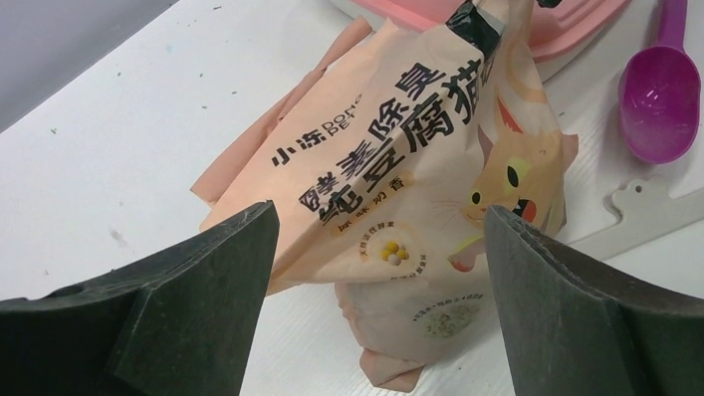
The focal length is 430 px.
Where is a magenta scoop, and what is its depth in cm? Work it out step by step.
Pixel: (660, 78)
Opposite edges: (622, 74), (698, 74)
Apparent size = 698 - 622 = 76 px
Real size ≈ 6.2 cm
Depth = focal length × real size / apparent size = 430 × 6.2 / 76 = 35.1 cm
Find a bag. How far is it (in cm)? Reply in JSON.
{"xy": [419, 139], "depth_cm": 22.0}
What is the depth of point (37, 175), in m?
0.491
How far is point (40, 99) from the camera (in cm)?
56.4
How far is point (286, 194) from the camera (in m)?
0.228
